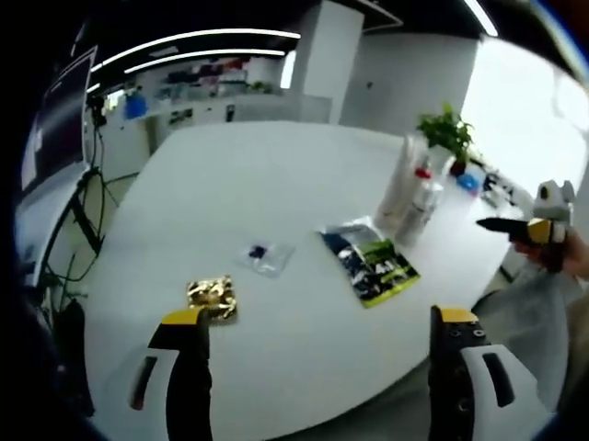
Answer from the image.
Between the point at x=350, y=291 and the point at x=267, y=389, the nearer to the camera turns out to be the point at x=267, y=389.
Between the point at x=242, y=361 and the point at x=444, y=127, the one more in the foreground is the point at x=242, y=361.
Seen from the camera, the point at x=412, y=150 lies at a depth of 265 millimeters.
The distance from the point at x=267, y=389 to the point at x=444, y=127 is 1190 millimeters.
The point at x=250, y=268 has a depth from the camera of 249 millimeters.
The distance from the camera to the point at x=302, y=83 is 2135 millimeters.
